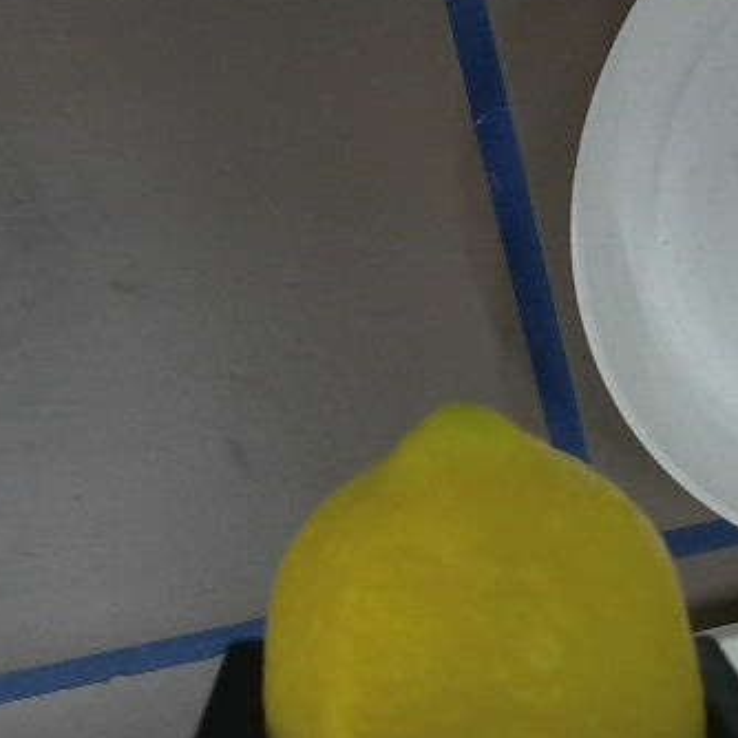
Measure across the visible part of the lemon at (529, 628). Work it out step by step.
Actual size: about 5.6 cm
Edge pixels: (268, 628), (688, 628)
Size in pixels = 688 - 268 = 420 px
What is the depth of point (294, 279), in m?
0.280
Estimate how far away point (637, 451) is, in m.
0.296
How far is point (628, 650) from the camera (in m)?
0.126
